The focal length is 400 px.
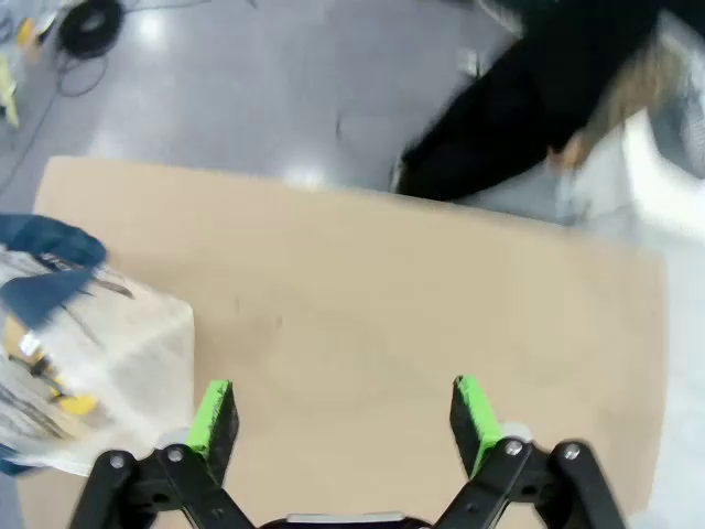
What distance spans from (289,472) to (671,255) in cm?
155.6

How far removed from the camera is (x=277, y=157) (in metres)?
1.528

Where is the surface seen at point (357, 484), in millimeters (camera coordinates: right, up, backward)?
(7, -281, -475)

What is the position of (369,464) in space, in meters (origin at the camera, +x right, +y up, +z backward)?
(0.023, -0.255, -0.484)

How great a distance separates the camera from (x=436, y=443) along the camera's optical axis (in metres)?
0.509

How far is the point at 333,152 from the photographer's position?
1.589 metres

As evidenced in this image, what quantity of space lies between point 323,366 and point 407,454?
6.60 inches

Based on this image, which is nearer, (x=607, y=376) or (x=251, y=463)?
(x=251, y=463)

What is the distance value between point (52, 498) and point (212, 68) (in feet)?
5.581

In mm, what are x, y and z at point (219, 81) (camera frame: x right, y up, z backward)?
(-577, 822, -1547)

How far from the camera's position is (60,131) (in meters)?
1.352

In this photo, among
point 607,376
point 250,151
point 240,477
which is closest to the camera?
point 240,477

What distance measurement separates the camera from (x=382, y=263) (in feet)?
1.773

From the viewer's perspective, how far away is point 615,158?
1.438 metres

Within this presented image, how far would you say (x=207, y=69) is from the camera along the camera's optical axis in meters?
1.546

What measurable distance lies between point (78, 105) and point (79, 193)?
1407mm

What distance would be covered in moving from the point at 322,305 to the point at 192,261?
0.176 m

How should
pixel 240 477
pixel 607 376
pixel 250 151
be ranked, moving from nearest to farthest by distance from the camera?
pixel 240 477 < pixel 607 376 < pixel 250 151

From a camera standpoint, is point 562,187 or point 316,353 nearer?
point 316,353

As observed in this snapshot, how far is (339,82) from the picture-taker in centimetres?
167.9

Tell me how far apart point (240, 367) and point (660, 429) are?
837mm

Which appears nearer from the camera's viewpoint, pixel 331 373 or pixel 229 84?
pixel 331 373

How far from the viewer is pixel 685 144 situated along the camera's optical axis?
83.6 centimetres
